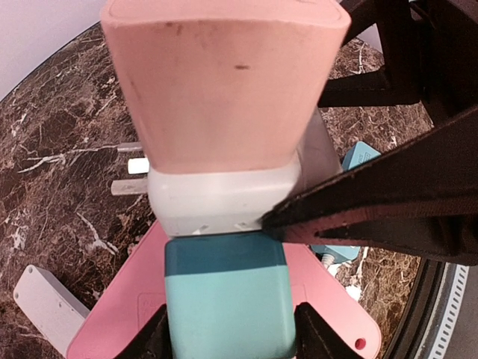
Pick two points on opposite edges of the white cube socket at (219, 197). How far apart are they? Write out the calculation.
Actual size ≈ 3.8 cm
Opposite edges: (150, 204), (291, 190)
Size in the image = √((291 − 150)² + (204 − 190)²) = 142 px
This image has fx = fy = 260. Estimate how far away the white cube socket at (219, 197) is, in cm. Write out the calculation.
Distance from the camera = focal length × actual size ÷ size in the image = 260 × 3.8 ÷ 142 = 7.0 cm
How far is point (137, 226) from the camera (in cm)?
26.7
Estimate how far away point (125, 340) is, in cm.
8.7
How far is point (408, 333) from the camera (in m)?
0.242
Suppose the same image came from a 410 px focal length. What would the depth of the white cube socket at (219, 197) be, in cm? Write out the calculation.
Distance from the camera = focal length × actual size ÷ size in the image = 410 × 3.8 ÷ 142 = 11.0 cm
